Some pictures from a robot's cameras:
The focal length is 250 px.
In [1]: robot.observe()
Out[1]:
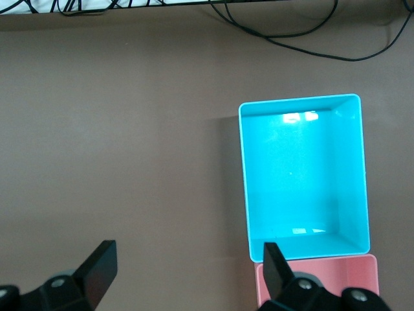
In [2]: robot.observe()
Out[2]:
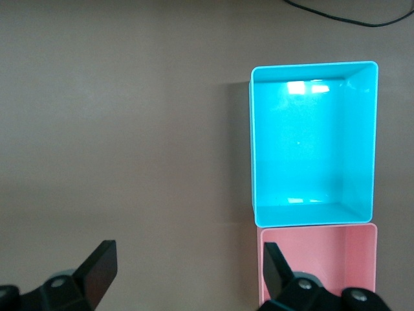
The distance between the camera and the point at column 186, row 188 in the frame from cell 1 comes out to 596 millimeters.
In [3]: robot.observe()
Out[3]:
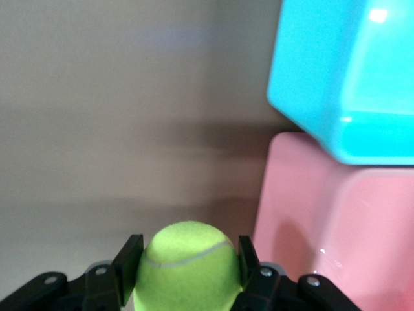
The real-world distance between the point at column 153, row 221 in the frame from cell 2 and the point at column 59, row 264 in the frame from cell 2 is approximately 274 millimeters.
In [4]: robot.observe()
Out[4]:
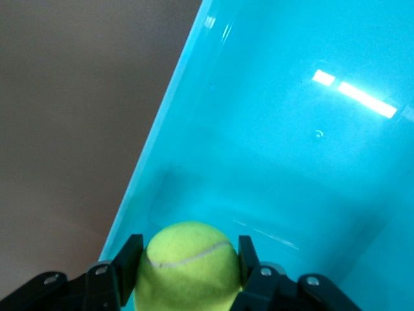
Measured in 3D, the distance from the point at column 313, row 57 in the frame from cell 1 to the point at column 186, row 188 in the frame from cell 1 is 430 millimeters.
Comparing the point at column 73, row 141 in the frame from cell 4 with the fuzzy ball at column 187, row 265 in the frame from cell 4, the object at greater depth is the point at column 73, row 141 in the frame from cell 4.
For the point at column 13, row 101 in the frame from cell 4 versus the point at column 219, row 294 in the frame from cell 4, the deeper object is the point at column 13, row 101 in the frame from cell 4.
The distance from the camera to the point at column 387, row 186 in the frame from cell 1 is 584 millimeters.
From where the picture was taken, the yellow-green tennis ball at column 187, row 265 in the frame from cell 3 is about 127 millimeters away.
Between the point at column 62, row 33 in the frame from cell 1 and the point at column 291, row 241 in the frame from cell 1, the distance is 733 millimeters.
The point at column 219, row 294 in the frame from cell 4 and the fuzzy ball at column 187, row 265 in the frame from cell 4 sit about 21 millimeters from each other.
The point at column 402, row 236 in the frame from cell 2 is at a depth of 607 millimeters.
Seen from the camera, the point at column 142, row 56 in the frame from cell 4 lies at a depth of 208 millimeters.
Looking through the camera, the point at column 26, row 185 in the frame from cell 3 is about 180 millimeters away.
